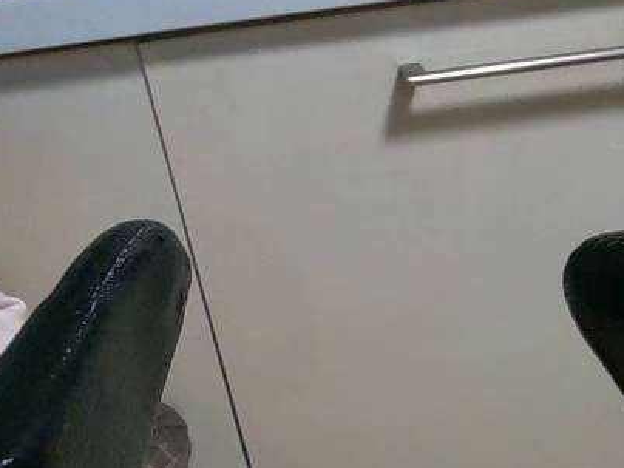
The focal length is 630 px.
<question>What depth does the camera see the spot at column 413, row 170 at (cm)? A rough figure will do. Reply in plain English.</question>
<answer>The spot at column 413, row 170 sits 48 cm from the camera.</answer>
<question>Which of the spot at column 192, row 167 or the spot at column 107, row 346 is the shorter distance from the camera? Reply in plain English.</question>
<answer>The spot at column 192, row 167 and the spot at column 107, row 346 differ in depth, and the closer of them is the spot at column 107, row 346.</answer>
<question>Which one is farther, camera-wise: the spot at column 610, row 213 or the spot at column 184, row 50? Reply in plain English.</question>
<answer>Measured from the camera, the farther of the spot at column 610, row 213 and the spot at column 184, row 50 is the spot at column 610, row 213.</answer>
